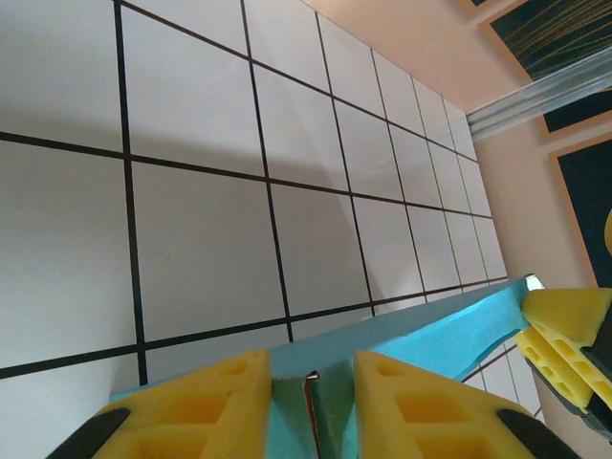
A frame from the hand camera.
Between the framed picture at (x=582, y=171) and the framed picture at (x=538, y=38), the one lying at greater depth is the framed picture at (x=582, y=171).
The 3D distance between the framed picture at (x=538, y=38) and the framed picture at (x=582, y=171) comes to 22.5 centimetres.
